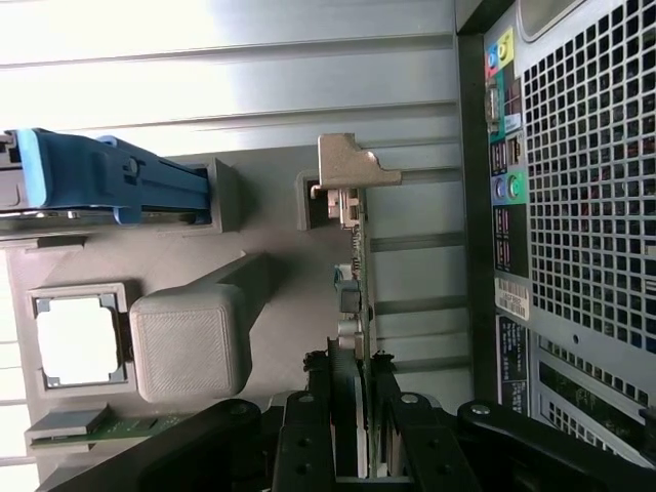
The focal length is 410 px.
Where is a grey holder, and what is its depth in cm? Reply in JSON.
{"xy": [192, 327], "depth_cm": 10.4}
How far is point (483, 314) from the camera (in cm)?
23.9
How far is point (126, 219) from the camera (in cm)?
11.5
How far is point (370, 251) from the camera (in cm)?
25.0
